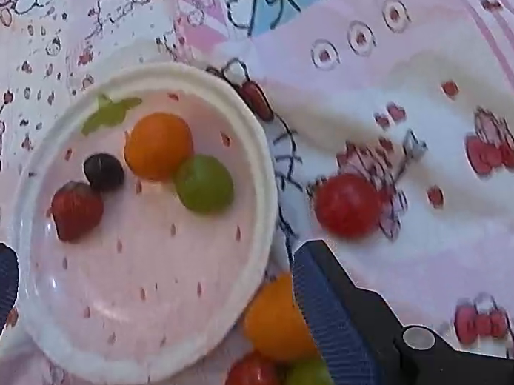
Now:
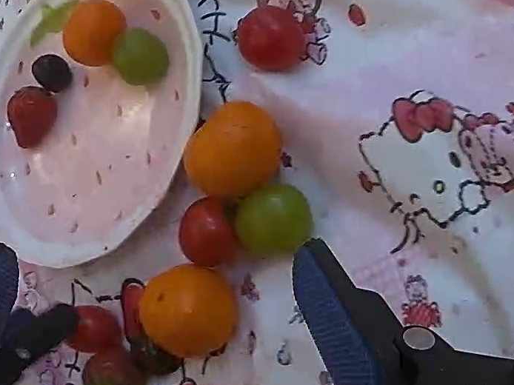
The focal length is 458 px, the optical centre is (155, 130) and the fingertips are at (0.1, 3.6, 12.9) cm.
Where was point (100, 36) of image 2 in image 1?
[165, 157]
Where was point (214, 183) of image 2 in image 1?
[271, 344]
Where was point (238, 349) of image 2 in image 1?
out of view
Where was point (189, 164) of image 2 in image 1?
[249, 321]
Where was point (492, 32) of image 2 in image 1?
out of view
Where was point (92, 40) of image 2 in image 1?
[156, 158]
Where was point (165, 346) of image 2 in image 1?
out of view
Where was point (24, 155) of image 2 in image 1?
[62, 248]
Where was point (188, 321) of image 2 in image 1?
out of view
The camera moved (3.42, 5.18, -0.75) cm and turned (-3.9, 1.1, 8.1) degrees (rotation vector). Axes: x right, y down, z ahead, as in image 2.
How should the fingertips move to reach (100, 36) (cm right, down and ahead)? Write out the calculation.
Same point in image 1: (165, 157)
Lens distortion: small
Corrected for the turn = (165, 157) rotated by (3.9, -1.1, -8.1) degrees = (158, 125)
Shift in y = 125 − 36 = 89 px
Pixels from centre = 125 − 130 = -5 px
Depth = (focal length × move down − pixels from centre × move ahead) ÷ shift = (458 × 5.18 − (-5) × (-0.75)) ÷ 89 = (2372.44 − 3.75) ÷ 89 = 2368.69 ÷ 89 = 26.6 cm
Right of the camera = (x − centre x) × depth ÷ focal length = (100 − 155) × 26.6 ÷ 458 = -3.2 cm
Down from the camera = (y − centre y) × depth ÷ focal length = (36 − 130) × 26.6 ÷ 458 = -5.5 cm
From the fingertips = (right, down, depth) − fingertips = (-3.2, -5.5, 26.6) − (0.1, 3.6, 12.9) = (-3.3, -9.1, 13.7) cm
If I closed now, would that point be between the fingertips? no
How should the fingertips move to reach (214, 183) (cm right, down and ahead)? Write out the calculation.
Same point in image 1: (271, 344)
Lens distortion: too large to triangulate
Estimated depth ≈ 19.1 cm
Right of the camera = (x − centre x) × depth ÷ focal length = (214 − 155) × 19.1 ÷ 458 = 2.5 cm
Down from the camera = (y − centre y) × depth ÷ focal length = (183 − 130) × 19.1 ÷ 458 = 2.2 cm
From the fingertips = (right, down, depth) − fingertips = (2.5, 2.2, 19.1) − (0.1, 3.6, 12.9) = (2.4, -1.4, 6.2) cm
If I closed now, would that point be between the fingertips? no
